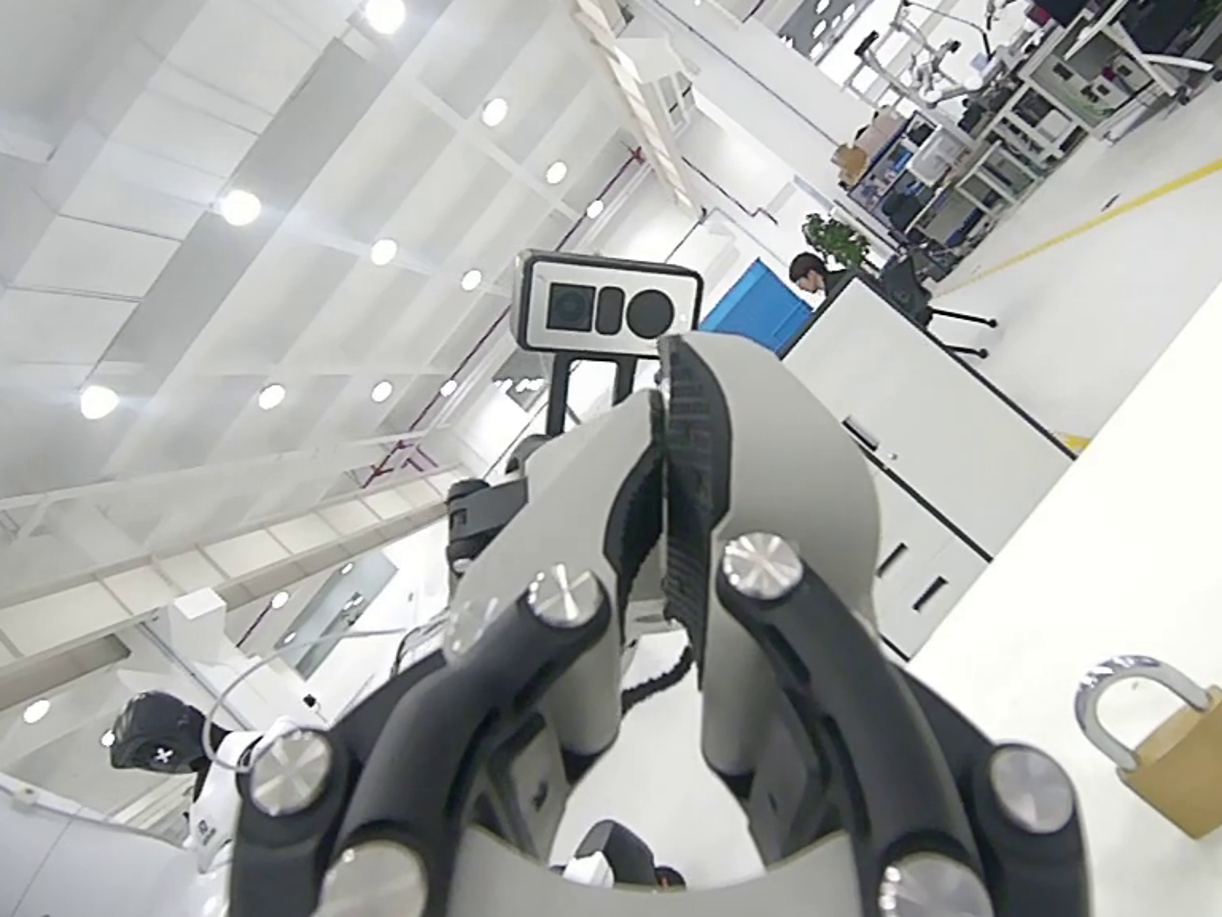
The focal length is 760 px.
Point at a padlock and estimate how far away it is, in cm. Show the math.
Position in the image: (1181, 742)
Opposite edges: (1129, 790), (1216, 685)
Apparent size = sqrt((1216 - 1129)^2 + (790 - 685)^2) = 136 px
Real size: about 4.5 cm
Distance = focal length * real size / apparent size = 760 * 4.5 / 136 = 25.1 cm
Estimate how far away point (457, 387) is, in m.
7.034
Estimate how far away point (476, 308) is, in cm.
704.1
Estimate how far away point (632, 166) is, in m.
7.193
